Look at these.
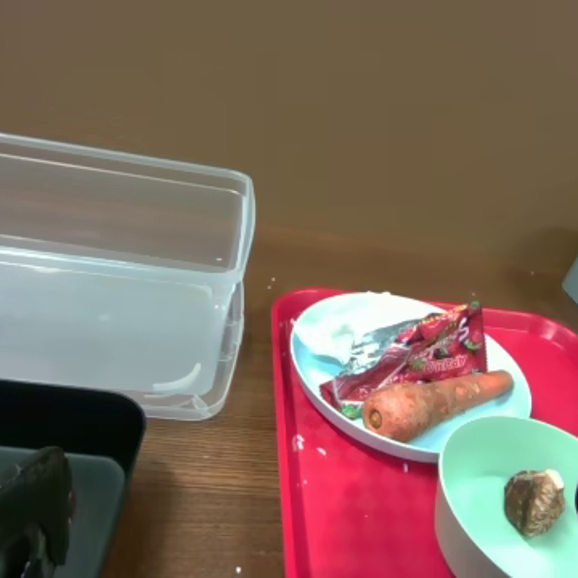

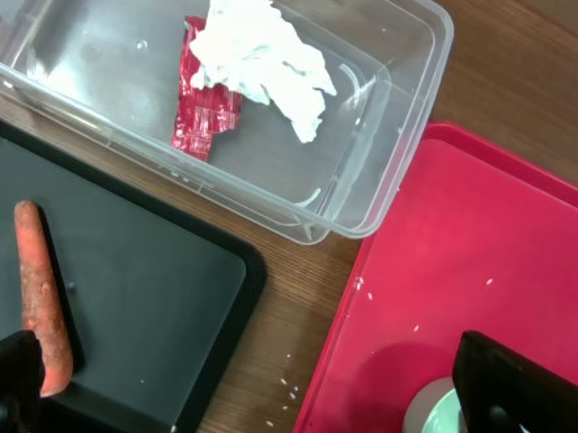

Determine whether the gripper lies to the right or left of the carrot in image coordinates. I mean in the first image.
Left.

